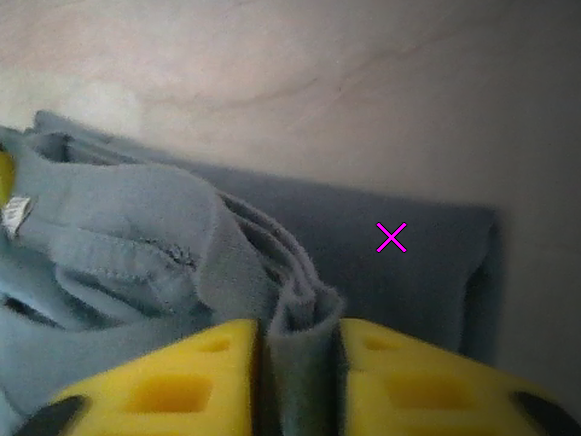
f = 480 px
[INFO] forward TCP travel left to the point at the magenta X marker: 41 mm
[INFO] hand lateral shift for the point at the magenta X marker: right 27 mm
